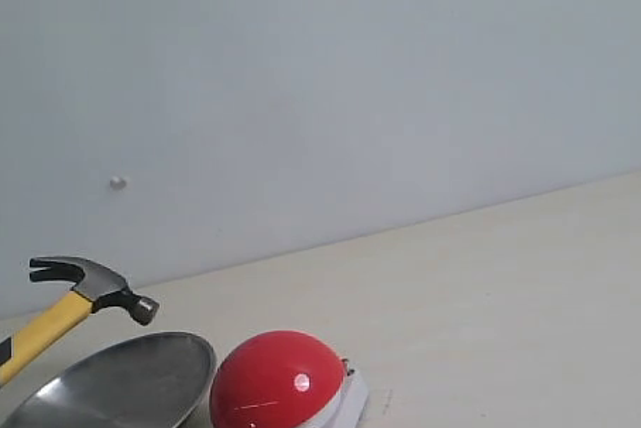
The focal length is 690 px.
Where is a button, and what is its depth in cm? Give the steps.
Pixel: (274, 383)
Opposite edges: (211, 423), (359, 372)
Size in pixels = √((359 - 211)² + (423 - 372)²) = 157 px
Physical size ≈ 10.4 cm
Distance = focal length · physical size / size in pixels = 690 · 10.4 / 157 = 45.7 cm
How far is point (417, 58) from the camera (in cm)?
61.2
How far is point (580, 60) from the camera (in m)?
0.59
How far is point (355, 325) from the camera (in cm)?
57.6
